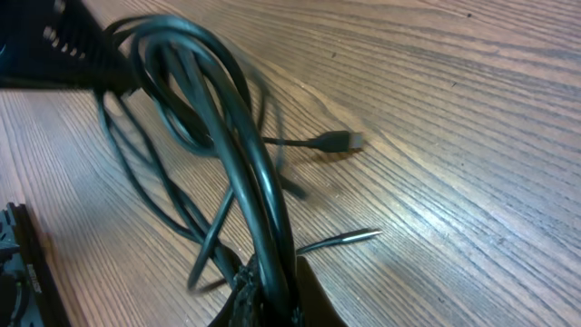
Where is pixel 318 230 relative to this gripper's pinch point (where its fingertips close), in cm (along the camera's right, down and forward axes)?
(2.5, 2.2, 15.2)

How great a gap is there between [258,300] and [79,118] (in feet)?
1.617

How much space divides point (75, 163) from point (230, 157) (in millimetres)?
432

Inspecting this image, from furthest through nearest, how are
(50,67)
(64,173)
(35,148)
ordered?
1. (35,148)
2. (64,173)
3. (50,67)

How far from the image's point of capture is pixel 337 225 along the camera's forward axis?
0.792 feet

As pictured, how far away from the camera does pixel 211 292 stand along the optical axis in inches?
10.60

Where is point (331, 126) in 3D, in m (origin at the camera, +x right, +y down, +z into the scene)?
(0.040, -0.032, 0.269)

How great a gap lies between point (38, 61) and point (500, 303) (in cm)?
30.0

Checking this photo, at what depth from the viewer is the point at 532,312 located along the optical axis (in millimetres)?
179

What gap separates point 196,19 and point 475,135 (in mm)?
360

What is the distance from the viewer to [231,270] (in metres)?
0.263

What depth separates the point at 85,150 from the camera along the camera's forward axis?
0.409 metres

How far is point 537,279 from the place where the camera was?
18.2 cm

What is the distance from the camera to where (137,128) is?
0.378 metres

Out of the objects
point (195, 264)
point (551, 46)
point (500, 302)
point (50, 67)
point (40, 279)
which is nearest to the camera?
point (50, 67)

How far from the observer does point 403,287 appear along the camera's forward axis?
210mm

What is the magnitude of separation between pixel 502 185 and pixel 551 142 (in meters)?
0.043

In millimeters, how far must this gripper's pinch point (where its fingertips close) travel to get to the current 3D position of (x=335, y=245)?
151

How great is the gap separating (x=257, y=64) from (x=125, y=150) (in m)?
0.203

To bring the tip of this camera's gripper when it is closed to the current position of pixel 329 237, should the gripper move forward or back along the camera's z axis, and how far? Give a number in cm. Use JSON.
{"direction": "forward", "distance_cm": 14.6}

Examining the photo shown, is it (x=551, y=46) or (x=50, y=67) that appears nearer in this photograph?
(x=50, y=67)

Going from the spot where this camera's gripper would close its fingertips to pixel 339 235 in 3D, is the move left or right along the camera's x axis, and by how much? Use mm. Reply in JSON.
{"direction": "right", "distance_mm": 42}

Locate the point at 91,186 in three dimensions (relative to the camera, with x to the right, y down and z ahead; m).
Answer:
(-0.257, 0.032, 0.381)

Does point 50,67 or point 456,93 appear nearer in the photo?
point 50,67

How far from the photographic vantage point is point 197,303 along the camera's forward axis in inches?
10.67

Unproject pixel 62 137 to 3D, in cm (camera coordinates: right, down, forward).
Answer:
(-34.3, -3.7, 44.3)

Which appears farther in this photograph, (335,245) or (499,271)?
(335,245)
